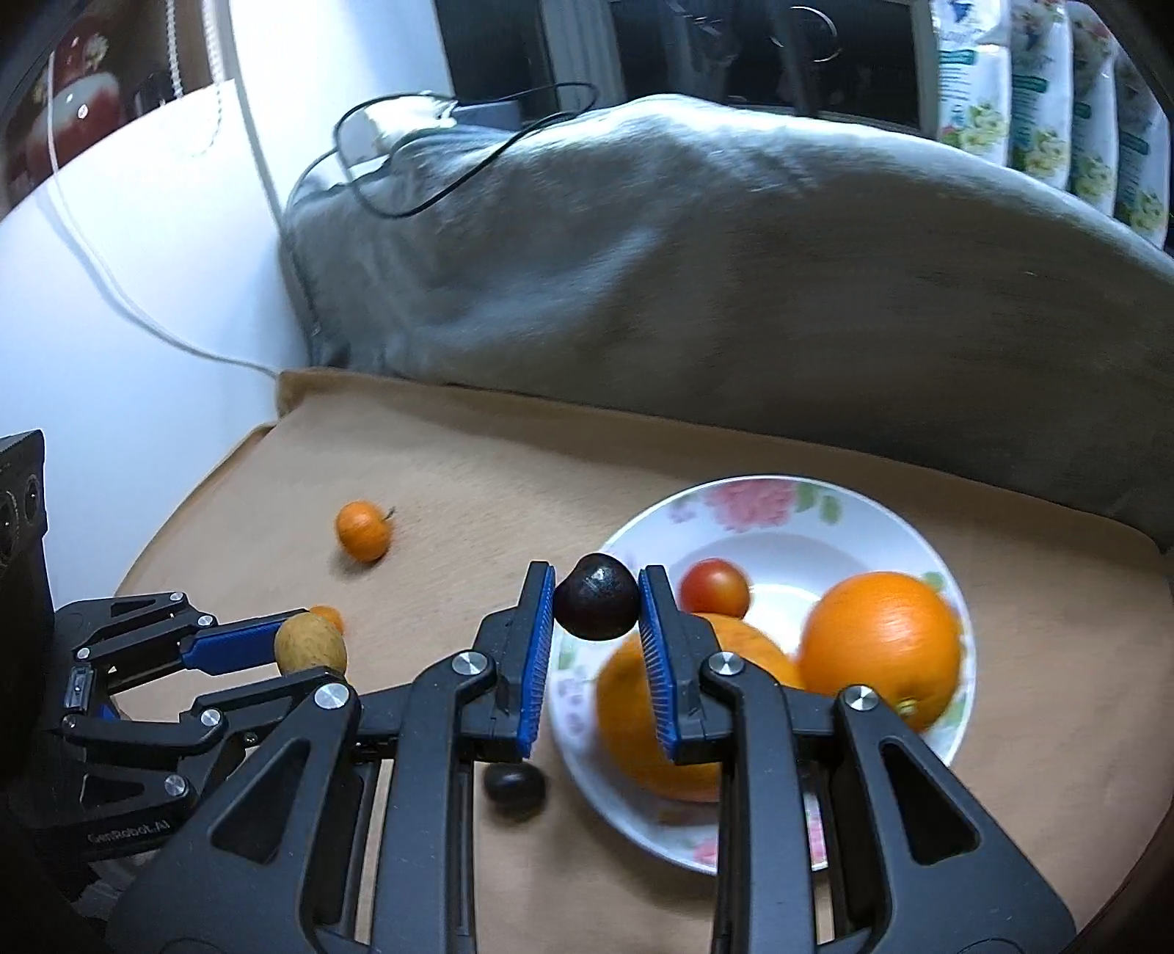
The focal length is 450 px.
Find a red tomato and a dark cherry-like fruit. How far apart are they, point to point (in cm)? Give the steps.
Red tomato: at (715, 584), depth ≈ 17.7 cm
Dark cherry-like fruit: at (596, 601), depth ≈ 11.1 cm
Offset across the image ≈ 5.2 cm
Depth offset = 17.7 - 11.1 = 6.6 cm
Total distance = sqrt(offset across the image^2 + depth offset^2) = sqrt(5.2^2 + 6.6^2) = 8.4 cm
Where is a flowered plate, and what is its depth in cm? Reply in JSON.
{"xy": [797, 534], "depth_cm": 20.1}
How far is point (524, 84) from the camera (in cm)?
65.9
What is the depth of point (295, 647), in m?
0.115
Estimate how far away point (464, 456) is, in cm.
30.5
